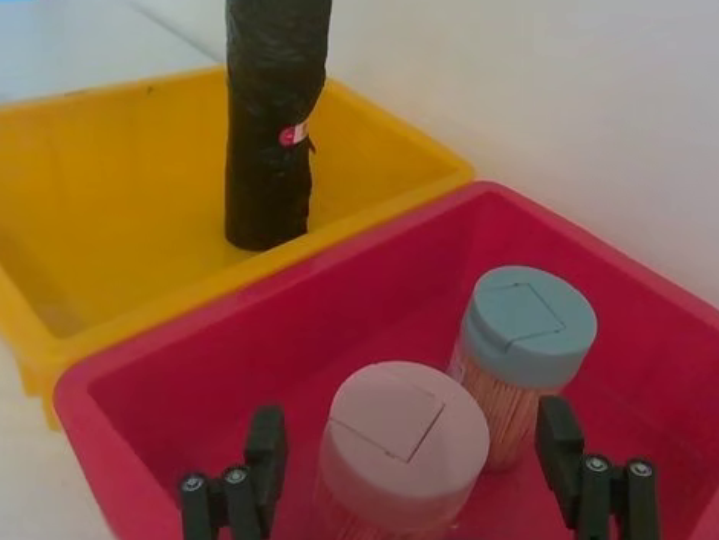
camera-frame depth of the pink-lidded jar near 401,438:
0.18 m.
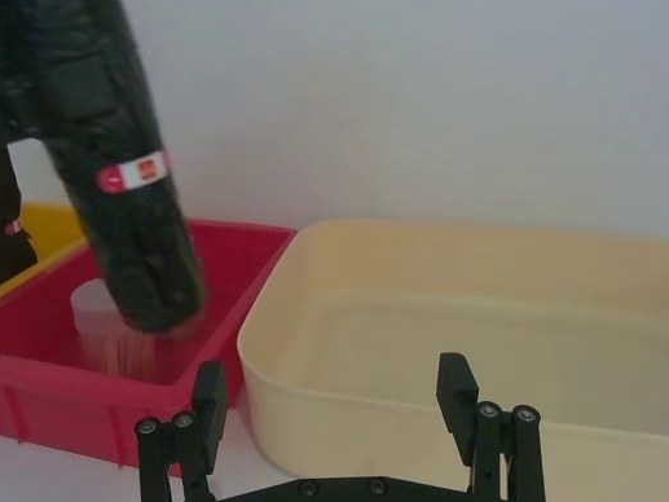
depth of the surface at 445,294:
0.49 m.
